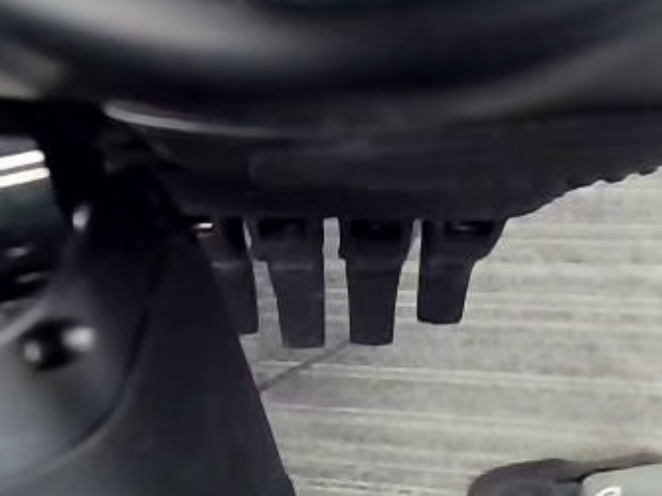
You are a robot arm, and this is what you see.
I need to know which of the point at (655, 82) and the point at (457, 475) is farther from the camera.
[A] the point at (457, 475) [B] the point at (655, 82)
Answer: [A]
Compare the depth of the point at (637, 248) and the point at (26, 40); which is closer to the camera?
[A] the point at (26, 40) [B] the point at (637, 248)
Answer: [A]
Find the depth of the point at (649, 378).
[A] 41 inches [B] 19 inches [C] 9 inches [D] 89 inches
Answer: [B]
